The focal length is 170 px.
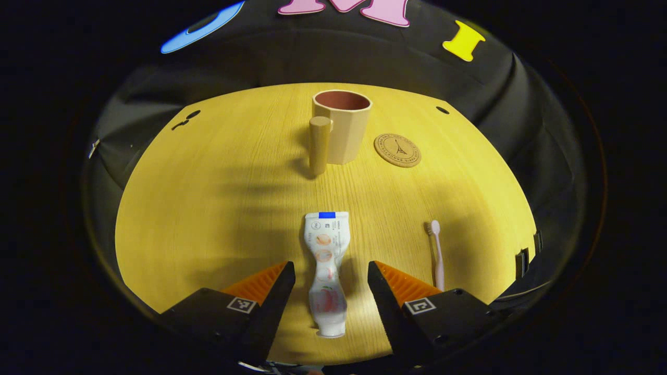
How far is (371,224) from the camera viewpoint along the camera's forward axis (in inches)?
7.78

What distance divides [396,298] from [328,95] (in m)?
0.27

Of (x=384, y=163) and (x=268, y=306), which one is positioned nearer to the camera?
(x=268, y=306)

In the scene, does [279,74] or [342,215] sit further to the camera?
[279,74]

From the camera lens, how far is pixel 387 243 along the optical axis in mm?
185

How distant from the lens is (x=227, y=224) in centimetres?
18.1

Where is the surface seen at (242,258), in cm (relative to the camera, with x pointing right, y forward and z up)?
(-10.5, 16.1, -8.7)

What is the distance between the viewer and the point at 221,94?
39.5cm

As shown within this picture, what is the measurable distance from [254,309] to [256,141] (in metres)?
0.28

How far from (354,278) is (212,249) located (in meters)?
0.18

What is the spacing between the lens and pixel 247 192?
20.9 centimetres

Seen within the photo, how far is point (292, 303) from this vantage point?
139 millimetres

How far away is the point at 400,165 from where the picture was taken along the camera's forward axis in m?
0.25

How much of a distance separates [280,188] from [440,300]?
218mm

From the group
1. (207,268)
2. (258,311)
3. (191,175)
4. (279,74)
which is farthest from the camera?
(279,74)

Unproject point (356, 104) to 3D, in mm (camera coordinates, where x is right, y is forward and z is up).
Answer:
(36, 211, 146)

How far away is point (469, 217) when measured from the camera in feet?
0.69

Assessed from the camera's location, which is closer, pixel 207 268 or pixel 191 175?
pixel 207 268

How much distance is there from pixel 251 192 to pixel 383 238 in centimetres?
18.3

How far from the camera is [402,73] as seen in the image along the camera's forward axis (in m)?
0.38

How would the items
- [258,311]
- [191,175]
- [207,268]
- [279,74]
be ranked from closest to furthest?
[258,311] → [207,268] → [191,175] → [279,74]

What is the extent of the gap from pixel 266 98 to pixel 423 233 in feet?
1.64

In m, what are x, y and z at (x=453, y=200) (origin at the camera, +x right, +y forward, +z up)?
(0.203, 0.227, -0.015)
